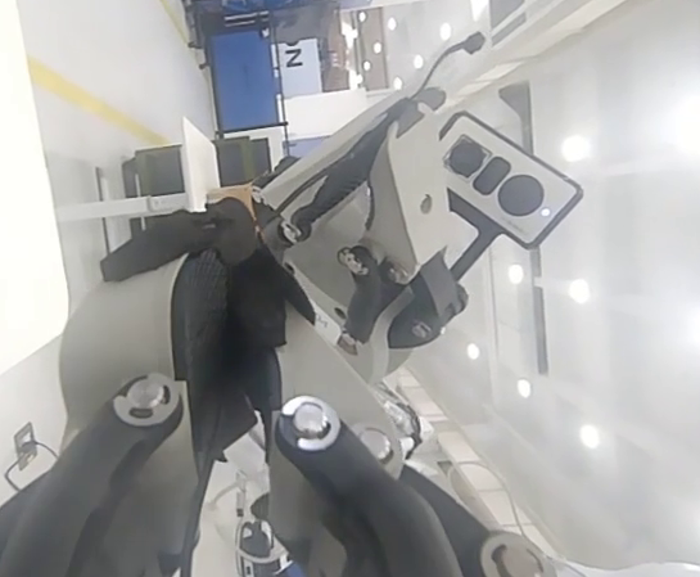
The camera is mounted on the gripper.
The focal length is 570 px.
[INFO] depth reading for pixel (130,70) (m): 3.4
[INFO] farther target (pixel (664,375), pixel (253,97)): pixel (253,97)
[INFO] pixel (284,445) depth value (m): 0.1
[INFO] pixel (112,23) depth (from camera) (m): 3.1
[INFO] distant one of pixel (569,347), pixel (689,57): pixel (569,347)
